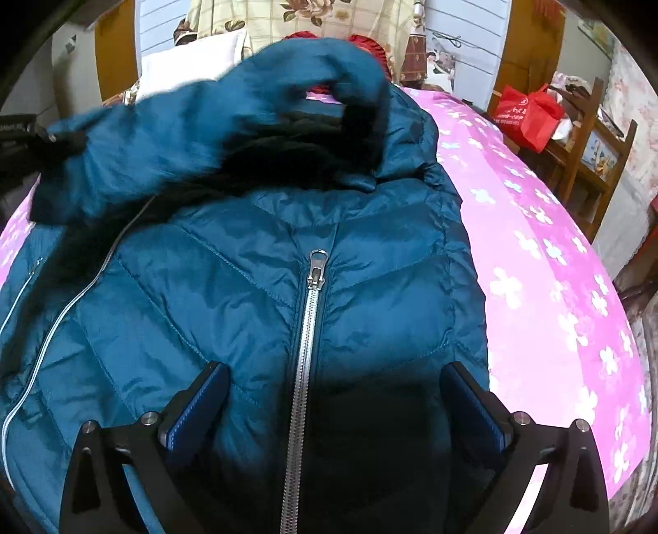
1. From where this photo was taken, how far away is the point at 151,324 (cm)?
Looks like 11.0 centimeters.
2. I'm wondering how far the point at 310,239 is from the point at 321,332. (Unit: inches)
They're about 2.6 inches apart.
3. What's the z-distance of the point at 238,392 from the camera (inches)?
Roughly 4.1 inches.
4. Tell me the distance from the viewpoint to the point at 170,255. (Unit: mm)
The camera is 137 millimeters from the point at 170,255.
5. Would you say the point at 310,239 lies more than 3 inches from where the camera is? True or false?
True
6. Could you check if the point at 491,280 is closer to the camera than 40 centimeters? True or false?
True
